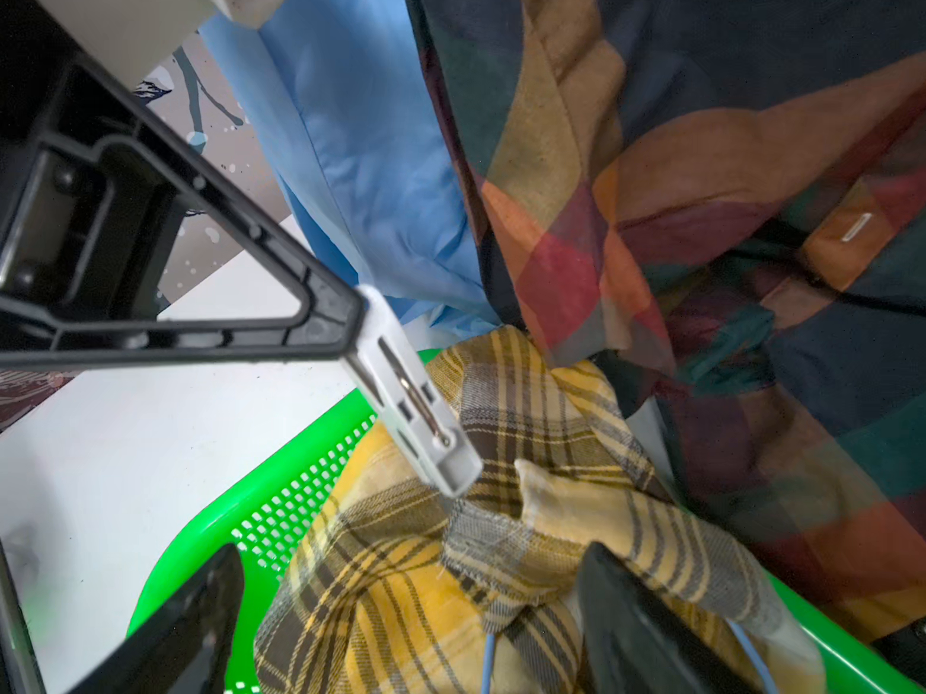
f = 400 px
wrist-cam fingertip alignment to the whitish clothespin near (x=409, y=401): 0.000 metres left and 0.028 metres up
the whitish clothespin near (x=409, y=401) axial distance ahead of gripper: 0.022 metres
